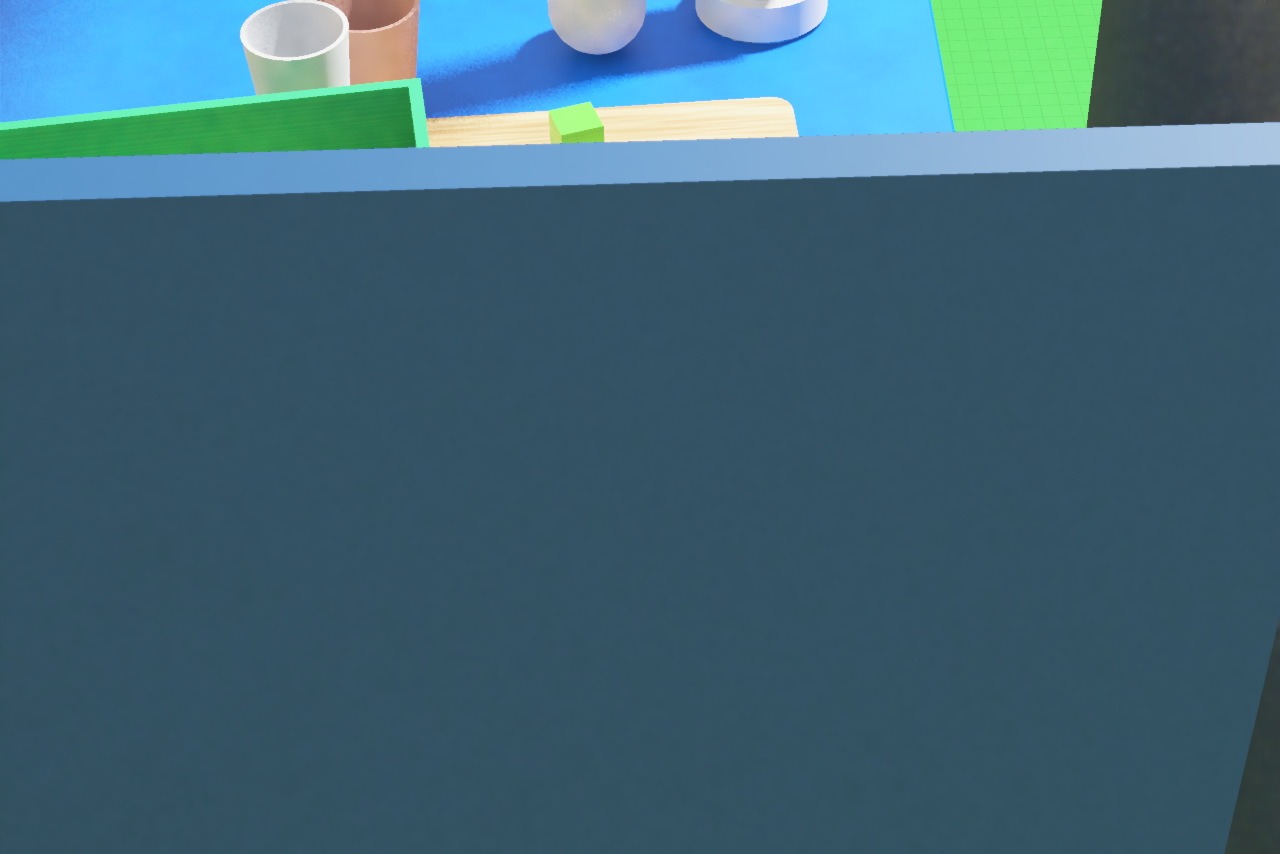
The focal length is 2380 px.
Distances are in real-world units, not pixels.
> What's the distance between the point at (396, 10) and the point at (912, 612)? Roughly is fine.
86 cm.
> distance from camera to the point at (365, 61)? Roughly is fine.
152 cm.
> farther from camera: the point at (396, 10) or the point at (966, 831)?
The point at (396, 10).
